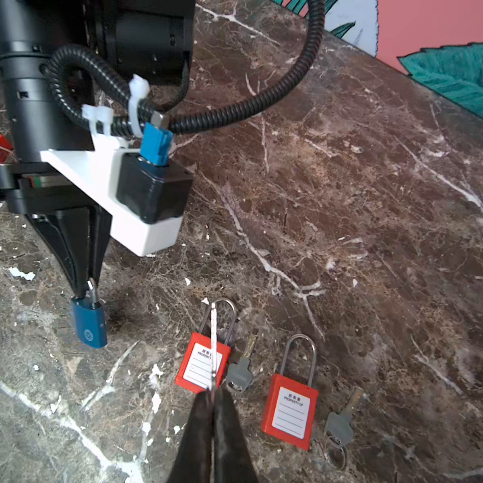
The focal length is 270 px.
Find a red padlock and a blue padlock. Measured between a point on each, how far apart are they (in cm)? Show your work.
Red padlock: pixel (292, 398), depth ≈ 23.7 cm
Blue padlock: pixel (88, 309), depth ≈ 22.5 cm
Offset in the image plane ≈ 18.7 cm
Depth offset = 23.7 − 22.5 = 1.2 cm
Straight-line distance = √(offset in the image plane² + depth offset²) = √(18.7² + 1.2²) = 18.7 cm
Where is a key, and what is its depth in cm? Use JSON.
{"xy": [238, 374], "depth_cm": 26.0}
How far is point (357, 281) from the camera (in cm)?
29.8
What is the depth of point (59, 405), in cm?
25.1
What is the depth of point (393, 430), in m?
0.246
